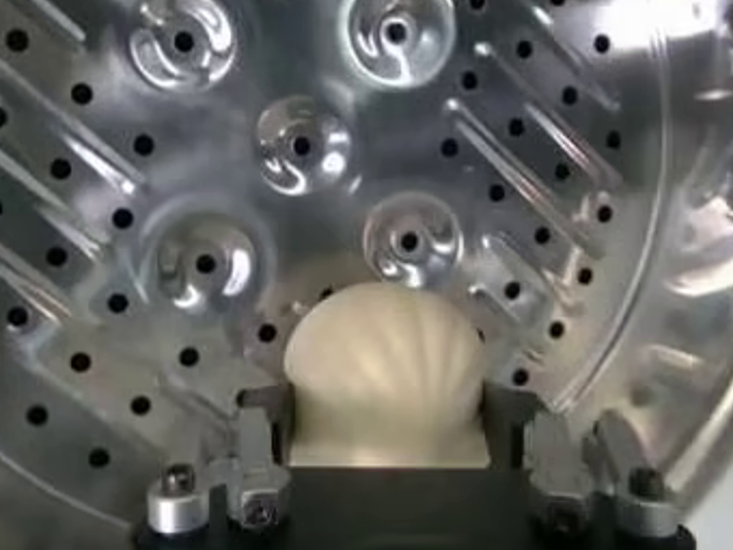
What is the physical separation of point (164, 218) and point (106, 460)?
8.4 centimetres

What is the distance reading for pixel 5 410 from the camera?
9.10 inches

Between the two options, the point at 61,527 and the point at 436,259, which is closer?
the point at 61,527

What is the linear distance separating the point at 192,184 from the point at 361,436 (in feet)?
0.321

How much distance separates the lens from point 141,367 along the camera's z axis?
0.787 ft

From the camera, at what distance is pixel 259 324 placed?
0.245 meters

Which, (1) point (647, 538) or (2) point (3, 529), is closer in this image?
(1) point (647, 538)

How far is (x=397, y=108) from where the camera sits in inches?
9.55

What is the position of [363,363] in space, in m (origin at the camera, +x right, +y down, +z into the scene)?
(-0.001, 0.028, 0.231)

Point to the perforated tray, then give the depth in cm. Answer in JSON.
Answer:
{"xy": [302, 158], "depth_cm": 23.9}

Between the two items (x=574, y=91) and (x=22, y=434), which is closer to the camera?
(x=22, y=434)

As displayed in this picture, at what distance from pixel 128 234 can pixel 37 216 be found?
0.093ft

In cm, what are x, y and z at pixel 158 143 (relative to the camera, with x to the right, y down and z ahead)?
(-6.8, -4.3, 22.9)

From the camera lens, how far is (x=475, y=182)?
0.253 m

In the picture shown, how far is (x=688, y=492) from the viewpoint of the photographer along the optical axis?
20.5 cm

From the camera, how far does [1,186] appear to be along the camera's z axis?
0.727 feet

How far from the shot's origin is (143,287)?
0.236 meters

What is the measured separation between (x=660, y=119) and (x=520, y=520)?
0.173m
